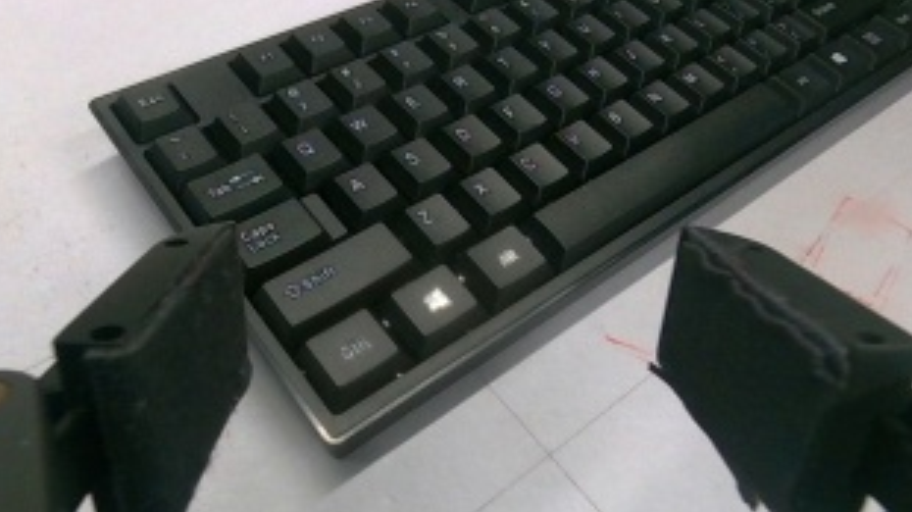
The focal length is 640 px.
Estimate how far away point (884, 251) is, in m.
0.204
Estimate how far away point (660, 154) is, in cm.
19.2
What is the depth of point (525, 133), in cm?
18.8
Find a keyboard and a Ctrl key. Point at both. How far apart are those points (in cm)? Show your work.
Keyboard: pixel (451, 145), depth: about 18.4 cm
Ctrl key: pixel (354, 360), depth: about 14.5 cm
Gap across the image: about 6.5 cm
Depth gap = 18.4 - 14.5 = 3.9 cm
Straight-line distance = sqrt(gap across the image^2 + depth gap^2) = sqrt(6.5^2 + 3.9^2) = 7.6 cm
